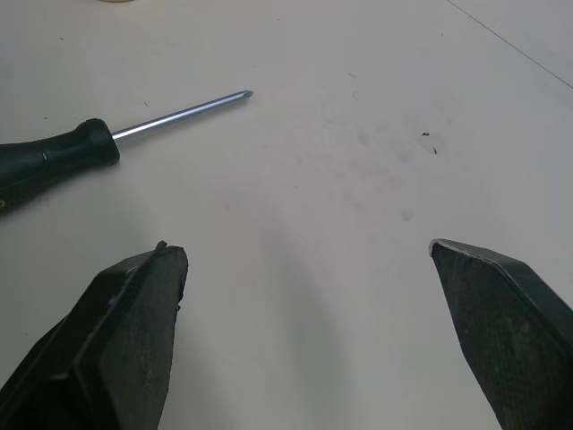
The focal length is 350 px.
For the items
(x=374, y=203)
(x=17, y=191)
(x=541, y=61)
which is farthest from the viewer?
(x=541, y=61)

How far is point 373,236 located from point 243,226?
6.1cm

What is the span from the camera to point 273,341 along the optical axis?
137 millimetres

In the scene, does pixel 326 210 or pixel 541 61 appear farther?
pixel 541 61

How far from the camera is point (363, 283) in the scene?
0.15 meters

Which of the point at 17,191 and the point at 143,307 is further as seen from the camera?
the point at 17,191

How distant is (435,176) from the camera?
18.6 cm

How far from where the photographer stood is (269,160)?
0.17m

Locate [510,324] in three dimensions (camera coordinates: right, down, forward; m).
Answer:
(0.042, 0.021, 0.066)

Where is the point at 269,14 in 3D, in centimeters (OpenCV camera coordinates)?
(-1.0, -11.3, 19.7)

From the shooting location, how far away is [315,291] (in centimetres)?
14.9

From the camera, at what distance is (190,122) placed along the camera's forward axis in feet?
0.54

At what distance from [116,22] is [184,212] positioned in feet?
0.35

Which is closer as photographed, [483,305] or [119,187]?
[483,305]

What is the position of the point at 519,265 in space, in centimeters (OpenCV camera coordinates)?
(4.7, 1.0, 7.0)

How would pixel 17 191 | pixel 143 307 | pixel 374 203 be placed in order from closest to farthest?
1. pixel 143 307
2. pixel 17 191
3. pixel 374 203

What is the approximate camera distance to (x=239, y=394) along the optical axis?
126mm

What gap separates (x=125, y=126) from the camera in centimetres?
15.7

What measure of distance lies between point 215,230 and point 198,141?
0.144 feet

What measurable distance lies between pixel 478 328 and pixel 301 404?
80 millimetres

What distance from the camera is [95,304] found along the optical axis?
2.42 inches

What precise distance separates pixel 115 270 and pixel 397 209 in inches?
5.38
